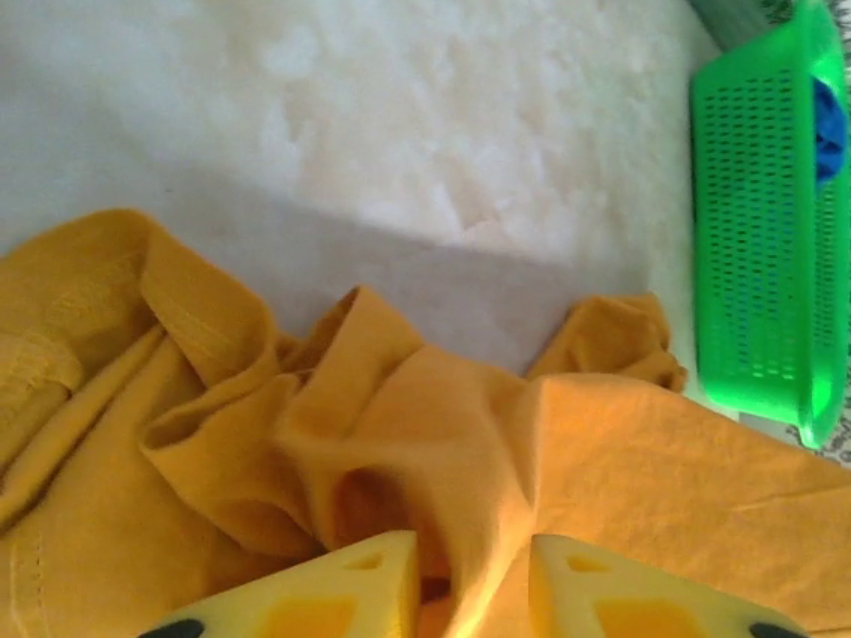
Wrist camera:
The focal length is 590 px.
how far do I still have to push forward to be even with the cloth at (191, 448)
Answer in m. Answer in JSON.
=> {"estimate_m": 0.043}
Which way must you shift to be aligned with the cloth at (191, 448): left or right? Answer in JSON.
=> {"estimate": "left"}
